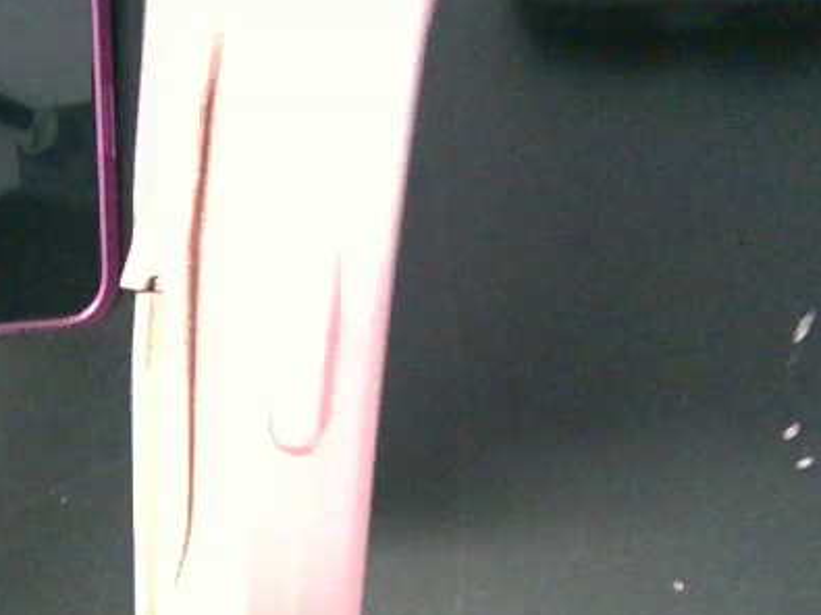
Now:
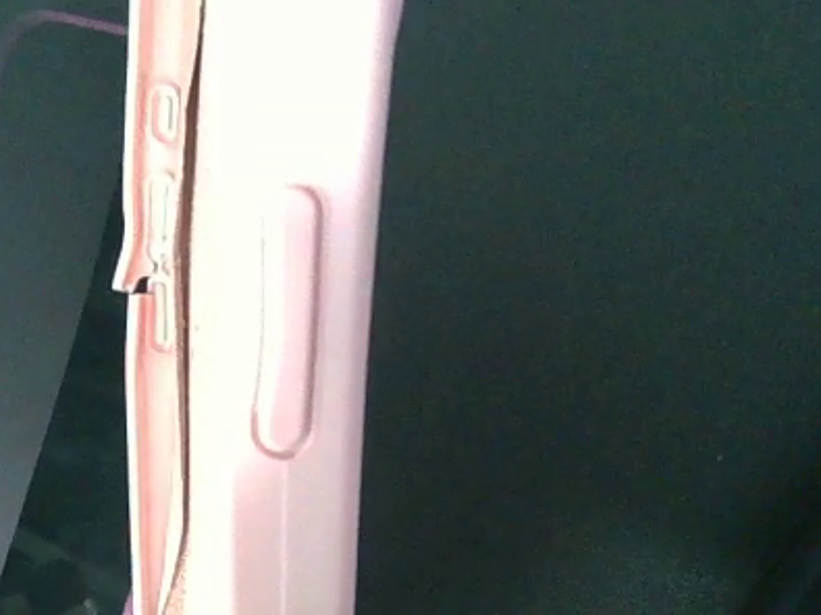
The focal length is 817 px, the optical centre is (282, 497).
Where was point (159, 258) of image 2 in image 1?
moved
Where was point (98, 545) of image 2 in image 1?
[64, 145]
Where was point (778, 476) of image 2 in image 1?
out of view
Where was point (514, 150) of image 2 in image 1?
out of view
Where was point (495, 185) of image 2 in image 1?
out of view
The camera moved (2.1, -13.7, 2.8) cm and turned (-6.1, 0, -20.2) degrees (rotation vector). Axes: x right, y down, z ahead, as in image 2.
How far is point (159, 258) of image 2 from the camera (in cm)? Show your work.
Same point in image 1: it moved, so can't triangulate
Estimated depth ≈ 12.1 cm
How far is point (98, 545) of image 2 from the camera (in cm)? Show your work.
Same point in image 1: (64, 145)
Lens distortion: small
With the camera's turn undone = (64, 145) rotated by (6.1, 0, 20.2) degrees = (210, -20)
Shift in y = -20 - 545 = -565 px
Pixels from centre = -20 - 497 = -517 px
Depth = (focal length · move down - pixels from centre · move ahead) / shift = (817 · (-13.7) - (-517) · 2.8) / (-565) = (-11192.9 - (-1447.6)) / (-565) = -9745.3 / (-565) = 17.2 cm
